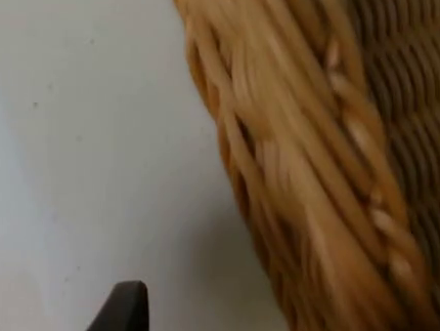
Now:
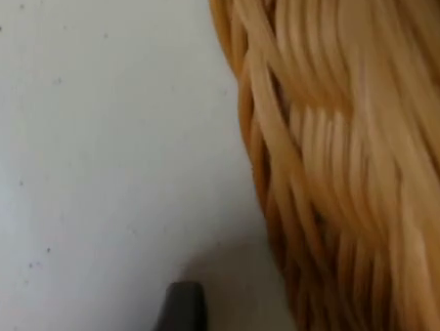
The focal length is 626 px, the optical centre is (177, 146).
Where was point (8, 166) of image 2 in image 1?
[56, 199]
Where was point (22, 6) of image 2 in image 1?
[56, 82]
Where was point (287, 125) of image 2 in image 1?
[257, 147]
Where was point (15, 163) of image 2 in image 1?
[61, 197]
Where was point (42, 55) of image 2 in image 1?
[74, 116]
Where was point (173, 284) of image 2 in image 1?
on the gripper
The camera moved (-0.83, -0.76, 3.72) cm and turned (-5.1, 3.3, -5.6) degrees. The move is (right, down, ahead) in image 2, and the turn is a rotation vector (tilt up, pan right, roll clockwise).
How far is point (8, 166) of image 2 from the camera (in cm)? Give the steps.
In image 1: (56, 199)
Lens distortion: small
Without the rotation = (56, 199) rotated by (5.1, -3.3, 5.6) degrees = (17, 130)
Shift in y = 130 - 166 = -36 px
Pixels from centre = 130 - 146 = -16 px
Depth = (focal length × move down - pixels from centre × move ahead) / shift = (626 × (-0.76) - (-16) × 3.72) / (-36) = (-475.76 - (-59.52)) / (-36) = -416.24 / (-36) = 11.6 cm
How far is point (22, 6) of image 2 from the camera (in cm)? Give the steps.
In image 1: (56, 82)
Lens distortion: small
Without the rotation = (56, 82) rotated by (5.1, -3.3, 5.6) degrees = (26, 10)
Shift in x = 26 - 22 = 4 px, too small to triangulate
Estimated depth ≈ 11.3 cm
